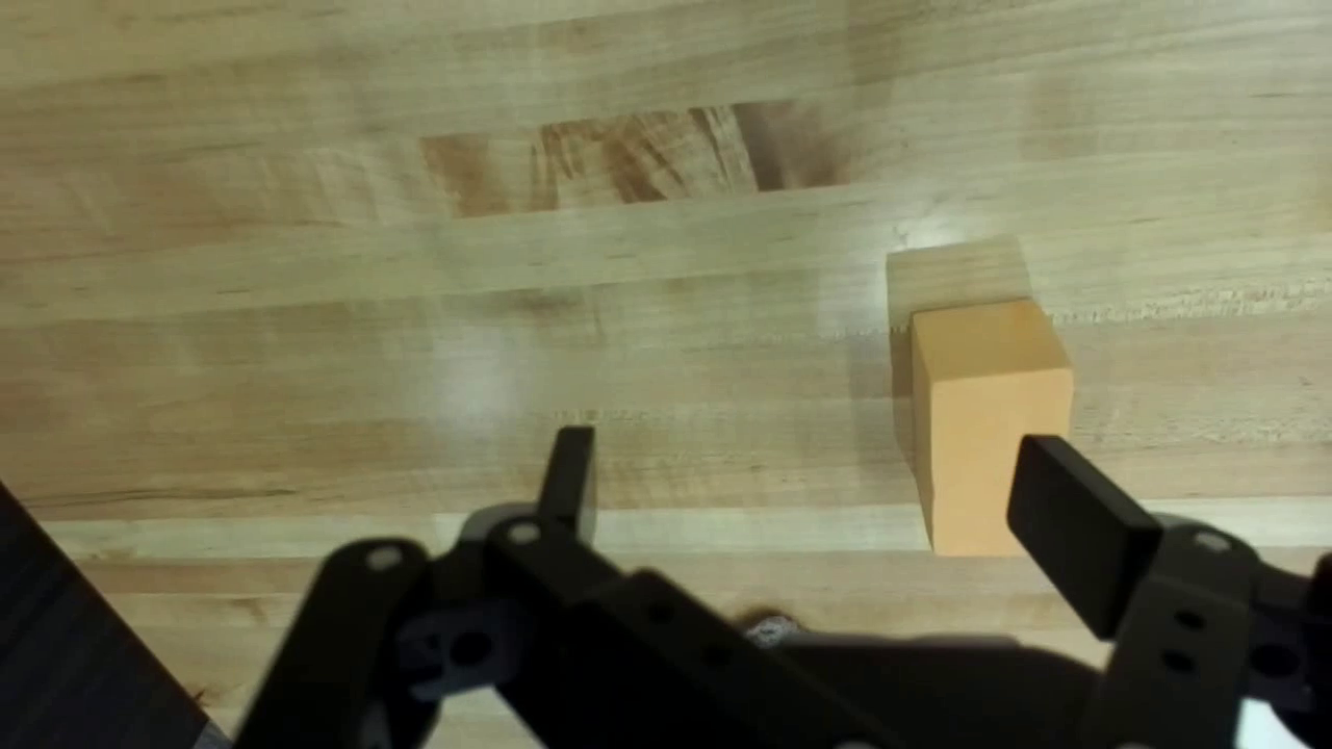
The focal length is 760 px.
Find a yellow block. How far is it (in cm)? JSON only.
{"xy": [992, 370], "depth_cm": 20.5}
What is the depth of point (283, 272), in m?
0.26
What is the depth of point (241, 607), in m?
0.37
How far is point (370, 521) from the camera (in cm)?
32.5
